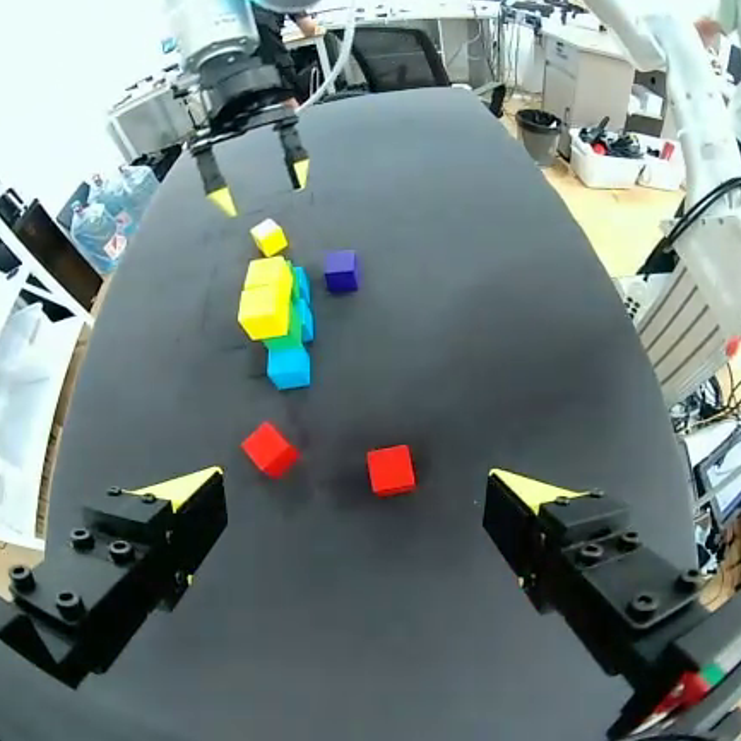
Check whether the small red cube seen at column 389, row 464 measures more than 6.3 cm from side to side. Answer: no
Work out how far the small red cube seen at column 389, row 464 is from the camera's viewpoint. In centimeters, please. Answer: 24.5 cm
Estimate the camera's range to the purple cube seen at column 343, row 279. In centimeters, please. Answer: 36.0 cm
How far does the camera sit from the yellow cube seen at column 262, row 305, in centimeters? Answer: 26.5 cm
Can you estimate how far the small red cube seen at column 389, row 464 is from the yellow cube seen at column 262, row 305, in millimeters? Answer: 150 mm
